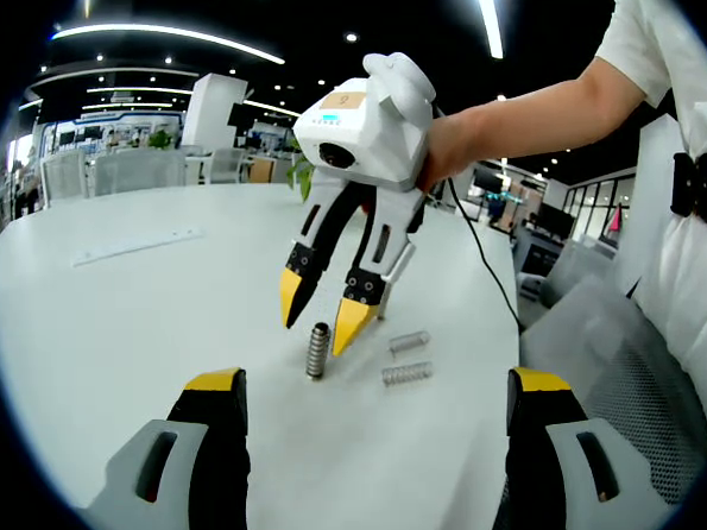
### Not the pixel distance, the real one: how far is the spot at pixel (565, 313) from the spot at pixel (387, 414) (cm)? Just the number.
28.7

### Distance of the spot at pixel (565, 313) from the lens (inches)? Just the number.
10.2

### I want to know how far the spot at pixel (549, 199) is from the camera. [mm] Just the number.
4765

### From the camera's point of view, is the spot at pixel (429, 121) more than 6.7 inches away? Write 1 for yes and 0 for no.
0

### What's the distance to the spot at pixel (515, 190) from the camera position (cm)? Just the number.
516.1

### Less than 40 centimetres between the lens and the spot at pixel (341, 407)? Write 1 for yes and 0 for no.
1

